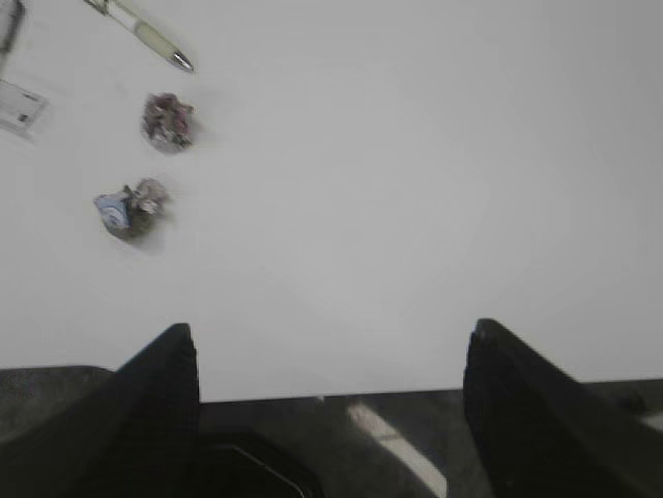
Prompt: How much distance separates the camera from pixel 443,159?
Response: Roughly 34.0 cm.

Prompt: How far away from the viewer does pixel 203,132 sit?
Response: Its depth is about 34.9 cm.

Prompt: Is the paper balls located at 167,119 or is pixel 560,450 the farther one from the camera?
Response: The paper balls located at 167,119, it's more distant.

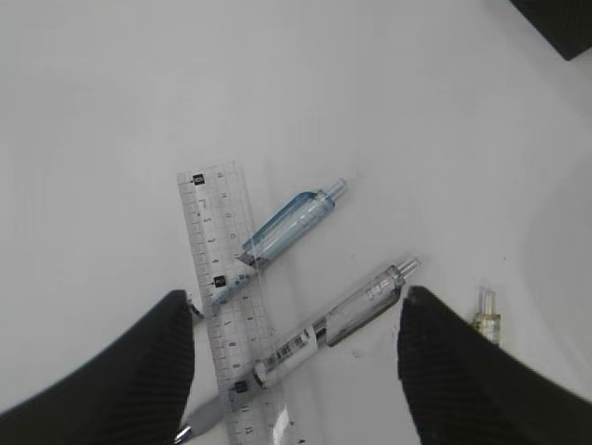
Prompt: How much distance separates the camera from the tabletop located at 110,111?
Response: Roughly 23.6 cm.

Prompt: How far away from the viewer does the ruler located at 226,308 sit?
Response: Its depth is about 22.7 cm.

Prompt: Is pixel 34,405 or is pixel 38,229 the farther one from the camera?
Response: Pixel 38,229, it's more distant.

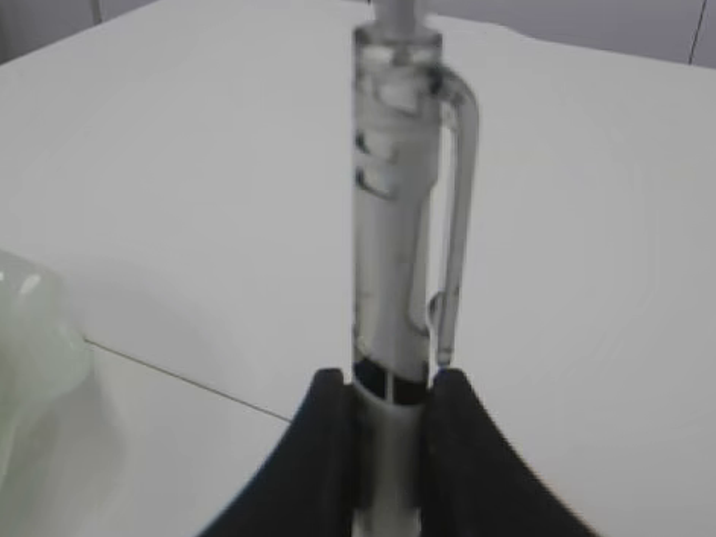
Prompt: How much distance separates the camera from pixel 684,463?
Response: Roughly 34.3 cm.

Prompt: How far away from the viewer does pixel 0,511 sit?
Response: Its depth is about 33.2 cm.

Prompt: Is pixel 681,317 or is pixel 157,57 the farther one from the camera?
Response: Pixel 157,57, it's more distant.

